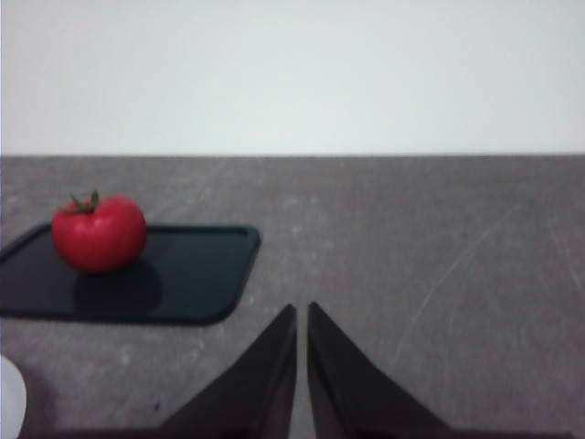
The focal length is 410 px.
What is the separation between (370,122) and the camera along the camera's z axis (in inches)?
26.98

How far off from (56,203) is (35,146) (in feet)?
0.878

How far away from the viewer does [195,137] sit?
72.2 cm

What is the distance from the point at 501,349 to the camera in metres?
0.301

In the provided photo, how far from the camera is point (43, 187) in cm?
62.1

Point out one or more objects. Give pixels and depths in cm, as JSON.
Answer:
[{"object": "tomato", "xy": [99, 233], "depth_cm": 36.9}, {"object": "tray", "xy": [202, 275], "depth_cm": 39.2}]

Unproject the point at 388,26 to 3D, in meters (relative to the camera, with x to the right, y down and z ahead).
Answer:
(0.132, -0.288, 0.620)

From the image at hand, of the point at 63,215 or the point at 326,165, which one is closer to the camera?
the point at 63,215

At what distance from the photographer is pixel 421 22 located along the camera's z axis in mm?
614

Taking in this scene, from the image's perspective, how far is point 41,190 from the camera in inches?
23.86

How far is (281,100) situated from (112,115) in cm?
29.6

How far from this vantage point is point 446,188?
0.569 meters

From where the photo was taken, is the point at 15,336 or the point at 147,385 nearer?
the point at 147,385

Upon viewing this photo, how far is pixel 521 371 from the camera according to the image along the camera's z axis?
0.282 meters

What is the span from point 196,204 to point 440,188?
1.089 feet

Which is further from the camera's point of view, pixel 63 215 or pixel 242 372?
pixel 63 215

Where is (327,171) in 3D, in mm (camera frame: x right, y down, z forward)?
(44, -74, 648)

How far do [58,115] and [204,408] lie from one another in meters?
0.798
